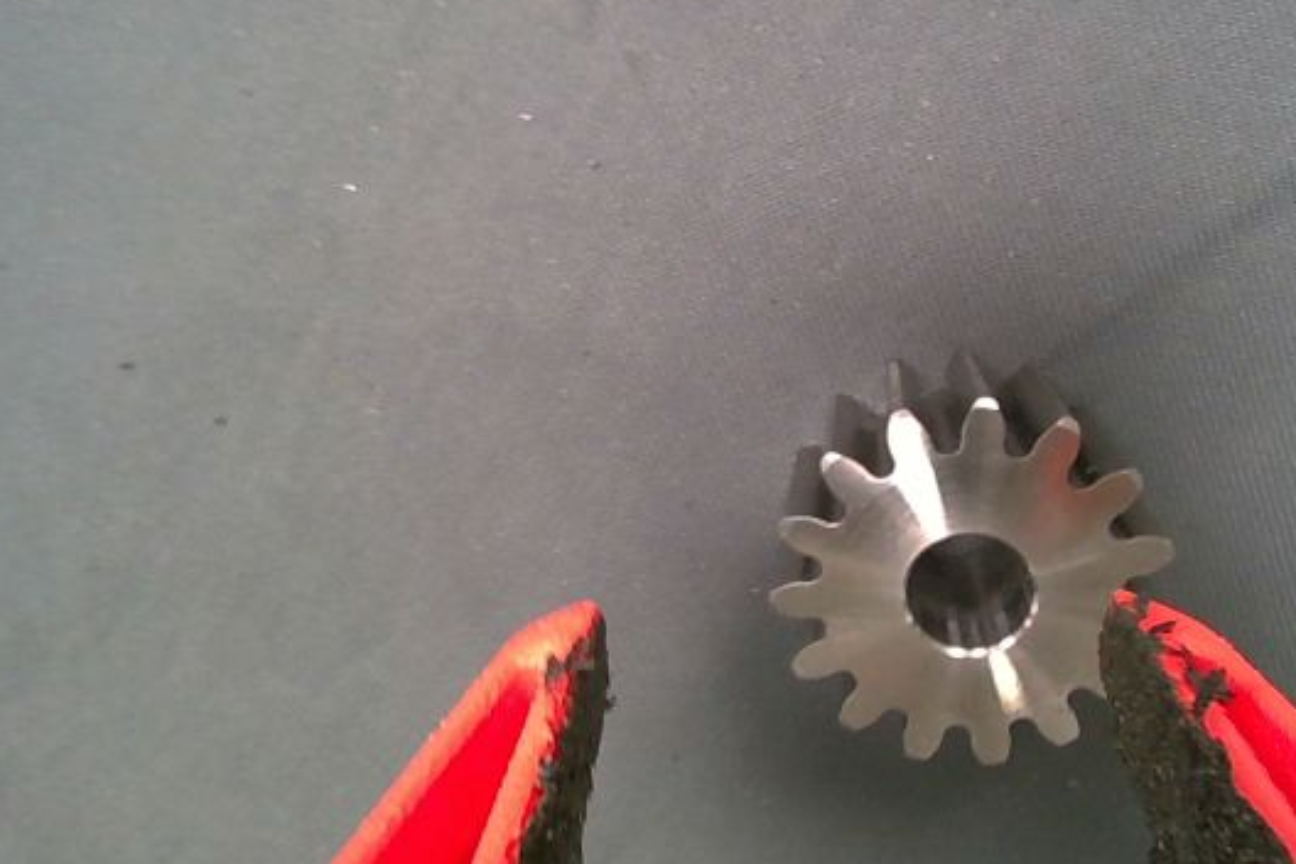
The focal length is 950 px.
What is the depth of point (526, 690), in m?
0.078
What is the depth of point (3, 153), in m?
0.152
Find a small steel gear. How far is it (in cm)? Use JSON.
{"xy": [963, 585], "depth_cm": 13.3}
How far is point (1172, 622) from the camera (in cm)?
8.5
